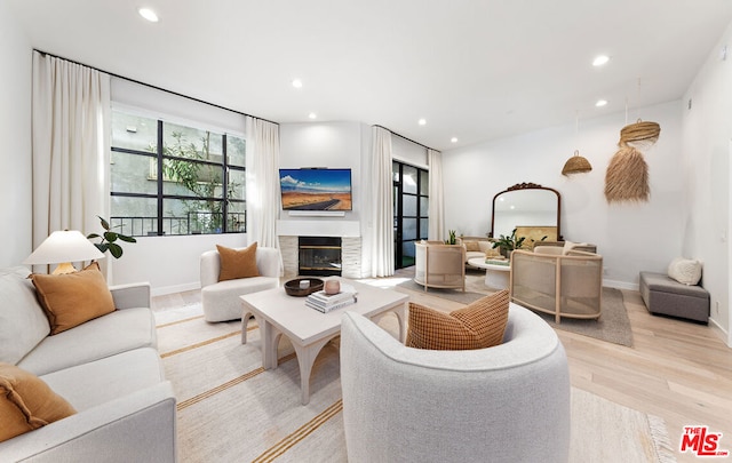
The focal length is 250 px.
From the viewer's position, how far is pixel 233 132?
424 centimetres

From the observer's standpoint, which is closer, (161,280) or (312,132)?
(161,280)

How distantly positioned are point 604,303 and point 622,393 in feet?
7.38

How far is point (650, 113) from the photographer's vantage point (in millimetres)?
3887

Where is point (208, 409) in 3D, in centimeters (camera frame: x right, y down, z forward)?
(-92, 105, 149)

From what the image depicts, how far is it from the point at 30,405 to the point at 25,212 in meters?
3.16

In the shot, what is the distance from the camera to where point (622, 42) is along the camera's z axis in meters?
2.50

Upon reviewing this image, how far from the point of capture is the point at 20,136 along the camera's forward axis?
7.92 feet

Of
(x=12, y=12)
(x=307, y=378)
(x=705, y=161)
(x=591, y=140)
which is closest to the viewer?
(x=307, y=378)

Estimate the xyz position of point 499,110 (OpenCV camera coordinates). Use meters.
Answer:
(2.16, -1.96, 4.12)

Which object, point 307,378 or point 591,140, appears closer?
point 307,378

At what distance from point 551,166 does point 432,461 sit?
5.72 m

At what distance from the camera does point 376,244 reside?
4906 millimetres

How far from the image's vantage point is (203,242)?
13.2ft

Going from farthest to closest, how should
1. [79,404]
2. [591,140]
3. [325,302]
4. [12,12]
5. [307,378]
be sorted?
[591,140], [12,12], [325,302], [307,378], [79,404]

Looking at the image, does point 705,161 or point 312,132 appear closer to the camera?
point 705,161

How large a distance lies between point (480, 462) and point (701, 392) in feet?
7.27

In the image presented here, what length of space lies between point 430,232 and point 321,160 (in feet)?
10.4

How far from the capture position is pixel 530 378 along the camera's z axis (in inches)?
26.2

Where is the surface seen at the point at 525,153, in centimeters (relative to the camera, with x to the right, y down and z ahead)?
(325, -159, 519)

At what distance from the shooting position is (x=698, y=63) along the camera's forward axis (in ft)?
9.33

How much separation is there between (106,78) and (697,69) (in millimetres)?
7009

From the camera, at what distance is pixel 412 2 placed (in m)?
2.07
